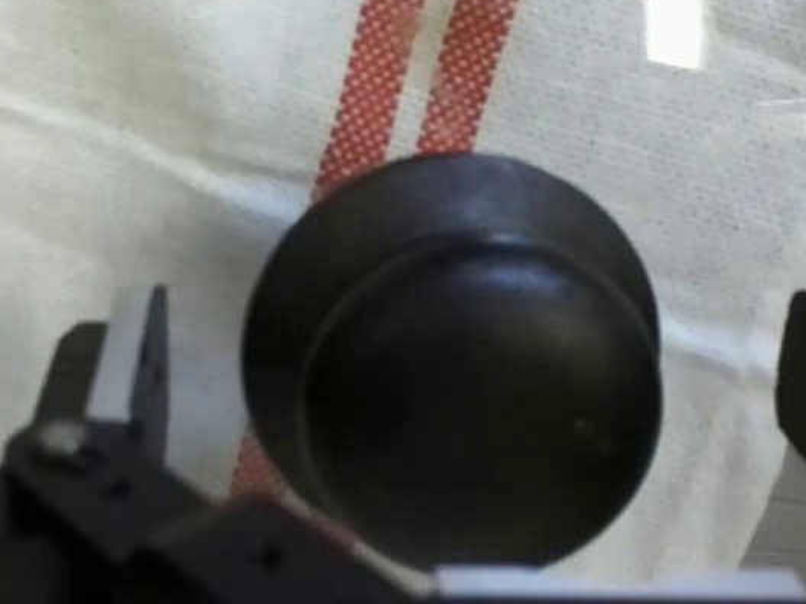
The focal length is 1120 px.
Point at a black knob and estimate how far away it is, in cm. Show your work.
Location: (477, 385)
Endpoints: (242, 366), (659, 354)
Size in the image = sqrt((659 - 242)**2 + (366 - 354)**2) = 417 px
True size ~ 5.6 cm
Depth = focal length * true size / size in the image = 1120 * 5.6 / 417 = 15.0 cm
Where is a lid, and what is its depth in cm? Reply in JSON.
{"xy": [226, 80], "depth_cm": 18.9}
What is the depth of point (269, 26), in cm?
18.7
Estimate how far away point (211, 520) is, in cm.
9.6
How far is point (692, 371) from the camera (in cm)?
20.3
